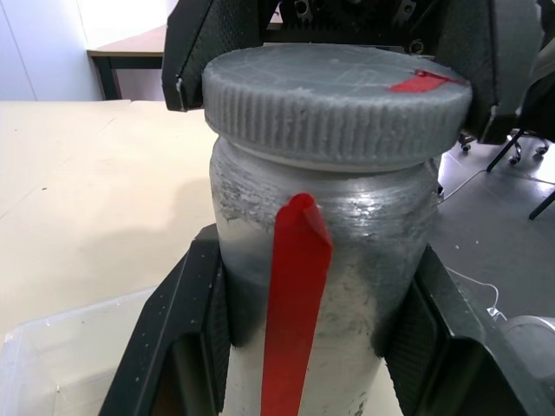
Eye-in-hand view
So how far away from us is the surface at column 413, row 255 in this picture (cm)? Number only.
6.3
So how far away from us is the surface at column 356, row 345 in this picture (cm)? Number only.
6.9
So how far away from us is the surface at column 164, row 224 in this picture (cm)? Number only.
32.2
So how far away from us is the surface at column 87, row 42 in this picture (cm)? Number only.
98.1
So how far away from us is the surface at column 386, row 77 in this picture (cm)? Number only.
6.0
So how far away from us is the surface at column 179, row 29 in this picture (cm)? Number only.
6.2
